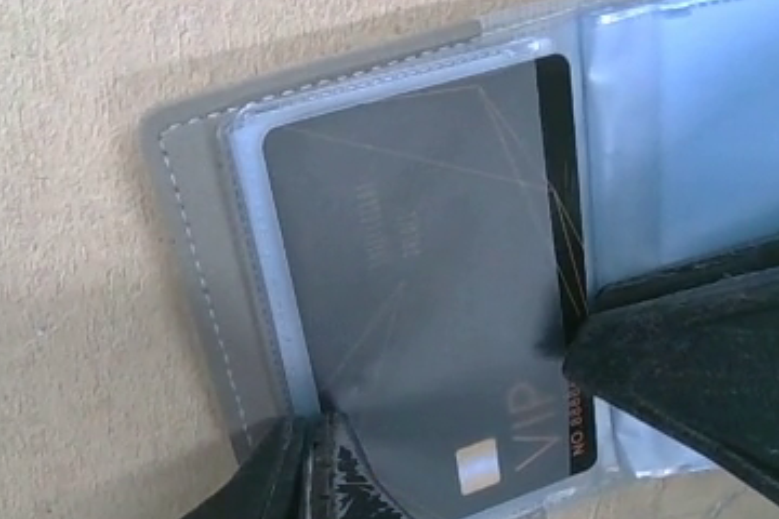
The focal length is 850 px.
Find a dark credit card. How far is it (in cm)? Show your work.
Location: (429, 219)
Endpoints: (304, 334), (582, 271)
Size in the image = sqrt((582 - 304)^2 + (334 - 271)^2) = 285 px
True size: about 5.3 cm
Distance = focal length * true size / size in the image = 850 * 5.3 / 285 = 15.8 cm
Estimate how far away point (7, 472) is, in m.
0.14
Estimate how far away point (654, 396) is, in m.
0.14
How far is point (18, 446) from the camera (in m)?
0.14
